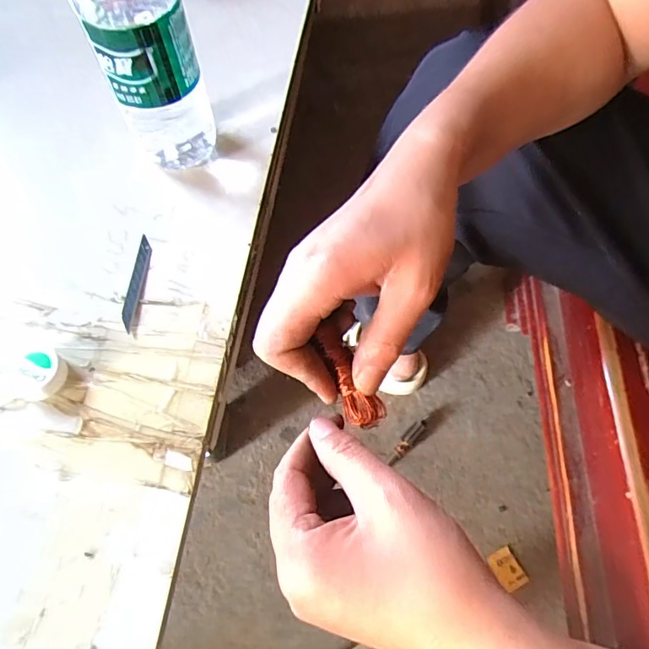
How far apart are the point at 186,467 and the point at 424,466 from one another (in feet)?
1.683

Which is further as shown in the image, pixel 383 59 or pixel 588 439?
pixel 383 59

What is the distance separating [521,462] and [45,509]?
0.653 m

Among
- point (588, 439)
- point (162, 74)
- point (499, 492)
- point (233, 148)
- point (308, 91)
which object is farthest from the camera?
point (308, 91)

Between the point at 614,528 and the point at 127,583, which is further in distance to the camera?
the point at 614,528

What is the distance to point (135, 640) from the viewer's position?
0.792 feet

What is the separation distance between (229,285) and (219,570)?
48.4 cm

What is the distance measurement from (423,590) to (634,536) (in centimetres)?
34.2

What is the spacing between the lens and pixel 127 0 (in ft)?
1.002

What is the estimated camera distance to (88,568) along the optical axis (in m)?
0.256

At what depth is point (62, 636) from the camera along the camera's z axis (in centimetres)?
24.3

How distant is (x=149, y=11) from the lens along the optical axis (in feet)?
1.022

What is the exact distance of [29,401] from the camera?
0.292 m

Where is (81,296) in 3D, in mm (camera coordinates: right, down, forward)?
(-169, -19, 327)

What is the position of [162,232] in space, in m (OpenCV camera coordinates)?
(-0.122, -0.070, 0.356)

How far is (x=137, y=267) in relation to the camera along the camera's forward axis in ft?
1.107

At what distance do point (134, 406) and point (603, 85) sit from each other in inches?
14.66

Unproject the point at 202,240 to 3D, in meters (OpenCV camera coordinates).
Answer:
(-0.091, -0.064, 0.354)

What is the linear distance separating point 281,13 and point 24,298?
0.386 meters

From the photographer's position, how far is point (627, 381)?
18.23 inches

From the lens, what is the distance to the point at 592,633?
490mm

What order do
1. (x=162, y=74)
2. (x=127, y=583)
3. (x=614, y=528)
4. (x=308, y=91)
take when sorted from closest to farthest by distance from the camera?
(x=127, y=583)
(x=162, y=74)
(x=614, y=528)
(x=308, y=91)

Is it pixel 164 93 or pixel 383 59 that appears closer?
pixel 164 93
